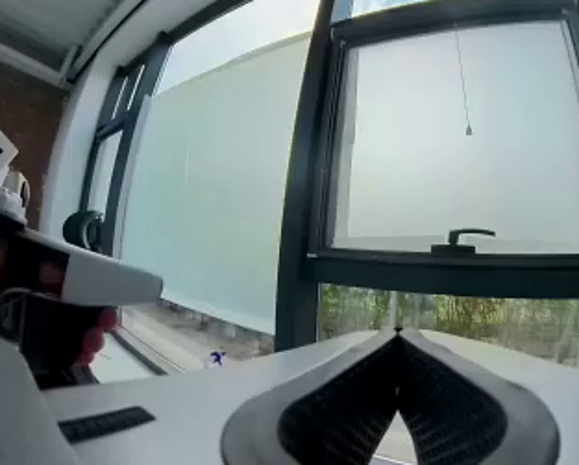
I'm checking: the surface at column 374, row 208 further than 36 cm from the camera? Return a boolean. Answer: True
